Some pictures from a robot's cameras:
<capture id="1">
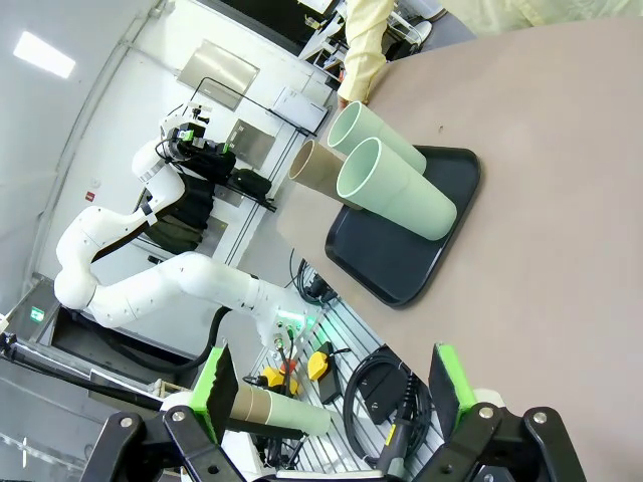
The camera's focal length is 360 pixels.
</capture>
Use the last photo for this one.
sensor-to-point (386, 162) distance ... 42cm
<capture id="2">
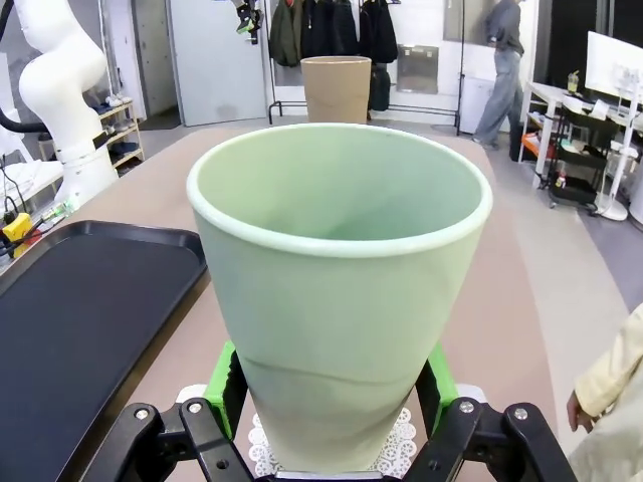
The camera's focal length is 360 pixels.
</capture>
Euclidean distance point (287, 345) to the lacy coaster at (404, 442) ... 15cm
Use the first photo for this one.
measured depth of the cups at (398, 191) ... 44cm
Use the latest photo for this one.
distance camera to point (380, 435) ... 13cm
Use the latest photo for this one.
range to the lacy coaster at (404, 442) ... 19cm
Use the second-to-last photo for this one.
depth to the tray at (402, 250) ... 57cm
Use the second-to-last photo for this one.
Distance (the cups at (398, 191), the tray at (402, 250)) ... 16cm
